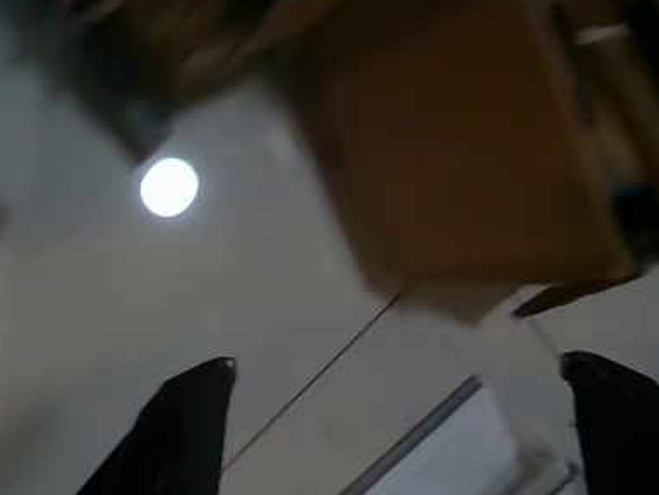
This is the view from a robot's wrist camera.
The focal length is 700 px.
Measured from the camera, the spot at pixel 350,468 is 80.6 centimeters away.
From the lens, the spot at pixel 474,363 is about 87.7 centimeters away.
The spot at pixel 565,11 lies at roughly 50.1 centimeters from the camera.
Taking depth into account, the spot at pixel 148,165 and the spot at pixel 474,363 are 46.2 centimeters apart.
